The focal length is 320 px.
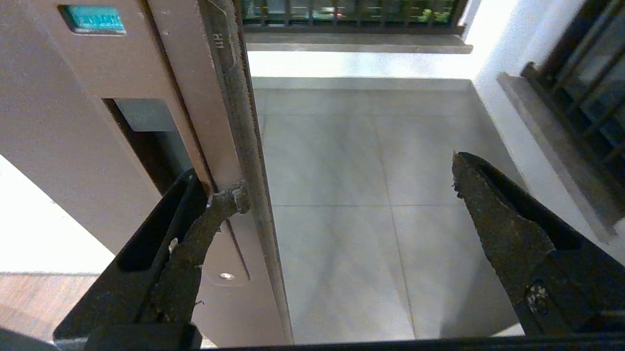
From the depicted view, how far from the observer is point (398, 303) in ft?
3.082

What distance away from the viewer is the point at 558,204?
0.955 m

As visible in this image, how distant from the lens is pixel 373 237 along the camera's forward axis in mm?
1051

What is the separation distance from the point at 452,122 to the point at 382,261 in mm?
695

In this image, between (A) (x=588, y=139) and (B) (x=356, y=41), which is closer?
(A) (x=588, y=139)

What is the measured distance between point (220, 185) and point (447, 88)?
151.9cm

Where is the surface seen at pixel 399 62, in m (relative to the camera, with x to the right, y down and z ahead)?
(0.369, -0.501, 1.377)

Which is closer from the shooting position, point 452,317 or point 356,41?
point 452,317

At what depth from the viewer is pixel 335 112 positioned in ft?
4.454

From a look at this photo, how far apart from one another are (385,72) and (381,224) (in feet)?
2.402

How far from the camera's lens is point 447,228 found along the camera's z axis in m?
1.071

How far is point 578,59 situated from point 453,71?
48.6 centimetres

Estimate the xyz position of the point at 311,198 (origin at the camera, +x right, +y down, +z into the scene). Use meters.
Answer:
(-0.014, 0.078, 1.127)

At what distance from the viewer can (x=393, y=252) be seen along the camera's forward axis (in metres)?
1.025

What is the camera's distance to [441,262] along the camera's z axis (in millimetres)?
1008

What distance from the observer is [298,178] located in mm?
1173

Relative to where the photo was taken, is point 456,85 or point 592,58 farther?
point 456,85
